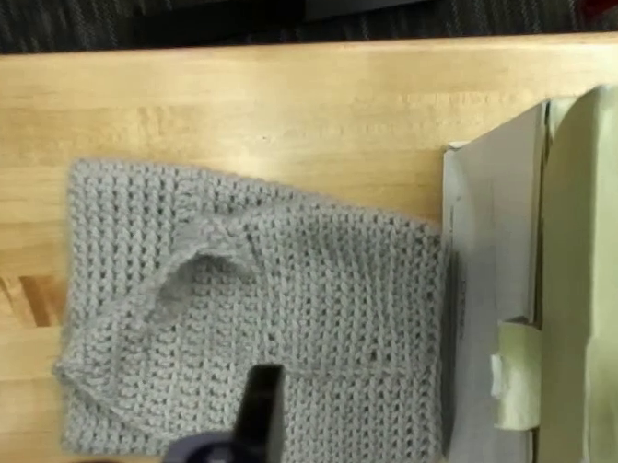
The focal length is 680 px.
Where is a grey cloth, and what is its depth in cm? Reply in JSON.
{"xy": [274, 299], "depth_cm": 31.6}
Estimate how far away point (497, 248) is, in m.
0.233
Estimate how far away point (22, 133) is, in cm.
32.3
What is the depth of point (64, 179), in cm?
32.7
